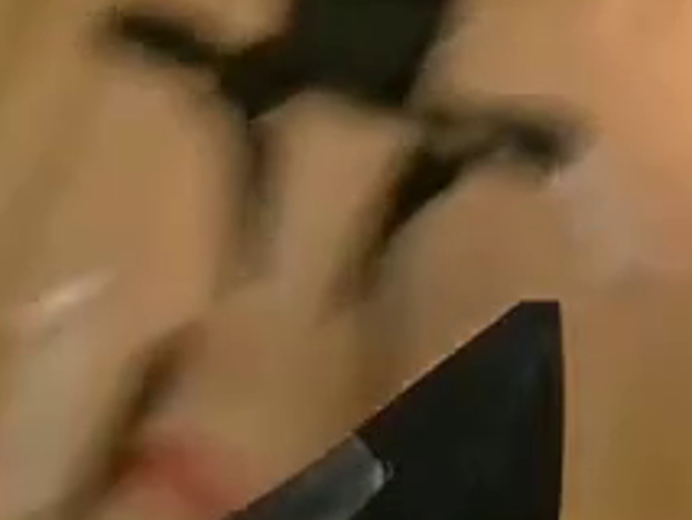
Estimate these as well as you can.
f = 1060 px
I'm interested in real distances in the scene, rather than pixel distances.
From the spot at pixel [482, 407] to the spot at pixel [365, 505] it is 15 millimetres.
In this image, the depth of the spot at pixel [99, 476] is roughly 532 millimetres.
In this image, the depth of the spot at pixel [355, 196] is roughly 600 millimetres.
The distance between the lens and the spot at pixel [329, 219] is 593 millimetres.
In this image, the depth of the spot at pixel [423, 290] is roughly 575 millimetres.
Going straight from the spot at pixel [423, 290] to the spot at pixel [329, 219] covers 65 millimetres.
The spot at pixel [365, 505] is at a depth of 68 millimetres.
The spot at pixel [482, 407] is at a depth of 80 millimetres.
